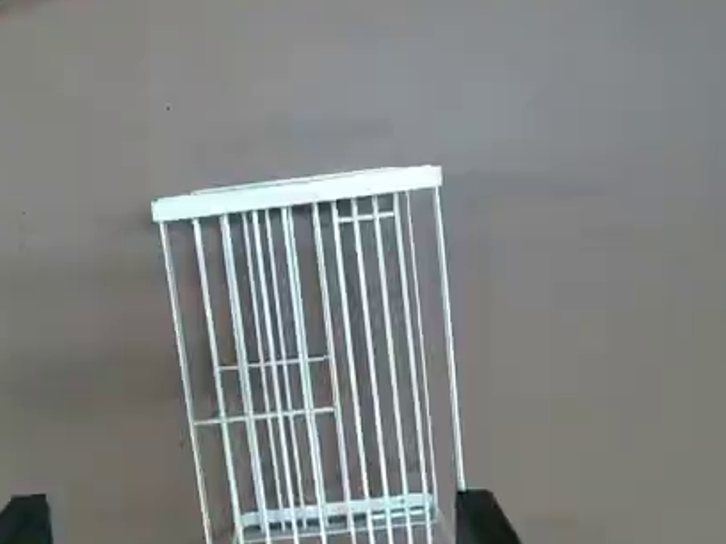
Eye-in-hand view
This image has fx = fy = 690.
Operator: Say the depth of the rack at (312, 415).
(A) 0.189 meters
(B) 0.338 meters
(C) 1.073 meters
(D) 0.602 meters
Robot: D
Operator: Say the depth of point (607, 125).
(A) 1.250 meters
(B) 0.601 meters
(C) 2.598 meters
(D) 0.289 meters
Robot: B
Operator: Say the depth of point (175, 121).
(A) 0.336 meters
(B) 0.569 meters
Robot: B
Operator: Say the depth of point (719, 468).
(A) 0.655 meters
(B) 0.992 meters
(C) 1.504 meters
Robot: A
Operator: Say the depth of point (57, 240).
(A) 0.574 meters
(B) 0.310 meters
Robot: A
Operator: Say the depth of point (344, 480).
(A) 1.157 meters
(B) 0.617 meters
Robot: B
